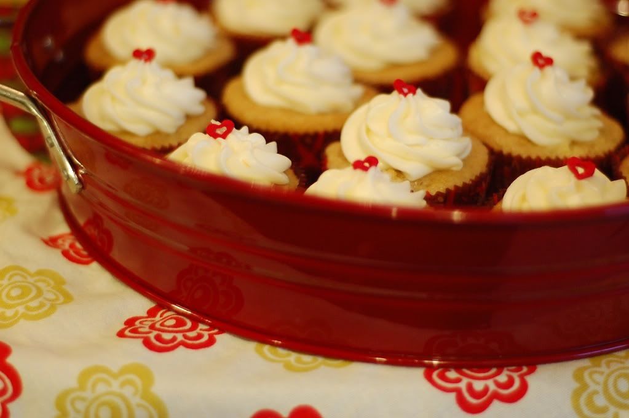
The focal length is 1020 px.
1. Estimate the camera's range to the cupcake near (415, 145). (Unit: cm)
42.6
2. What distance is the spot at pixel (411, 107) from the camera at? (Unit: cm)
43.0
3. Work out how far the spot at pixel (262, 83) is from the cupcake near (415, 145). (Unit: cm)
9.9
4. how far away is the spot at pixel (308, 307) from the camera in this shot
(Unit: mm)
385
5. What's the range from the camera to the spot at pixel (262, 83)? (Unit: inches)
19.3
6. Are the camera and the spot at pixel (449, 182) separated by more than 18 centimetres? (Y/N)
Y
